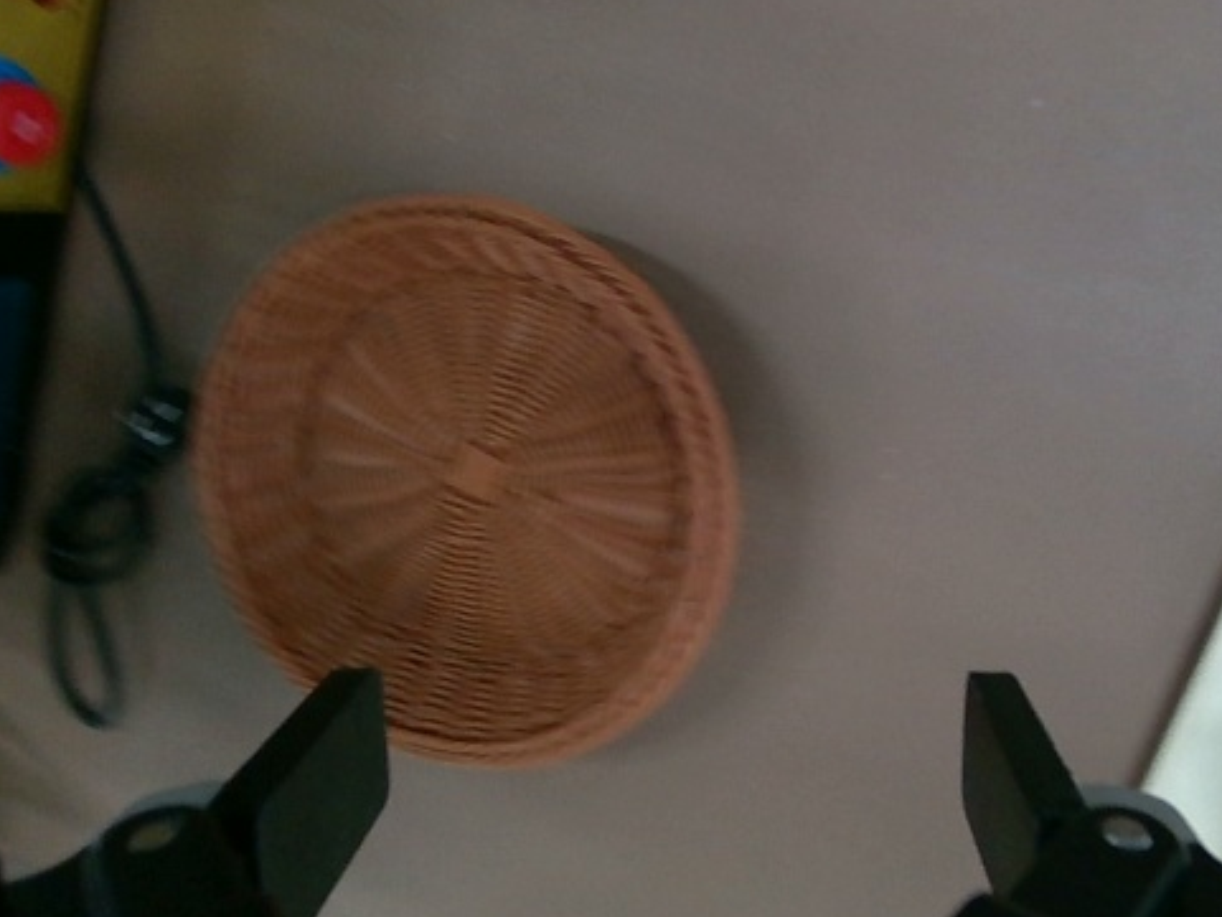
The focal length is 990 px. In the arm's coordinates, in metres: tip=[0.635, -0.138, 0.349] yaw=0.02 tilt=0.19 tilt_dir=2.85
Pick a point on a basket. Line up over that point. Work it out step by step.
Basket: at (471, 481)
Spot straight below the gripper: (853, 396)
Offset right in the image ≈ -0.203 m
Offset up in the image ≈ -0.046 m
Image right, in the arm's axes = (cos(yaw), sin(yaw)) = (cos(0.02), sin(0.02)) = (1.000, 0.020)
Image up, in the arm's axes = (-sin(yaw), cos(yaw)) = (-0.020, 1.000)
Move = offset right × image right + offset up × image up = -0.203 × (1.000, 0.020) + (-0.046) × (-0.020, 1.000) = (-0.202, -0.050) m
Target = tip + move = (0.635, -0.138) + (-0.202, -0.050) = (0.433, -0.188) m
Length of the move = √((-0.202)² + (-0.050)²) = 0.208 m
Lined up before moving (within 0.02 m)? 0.208 ≥ 0.02, so no
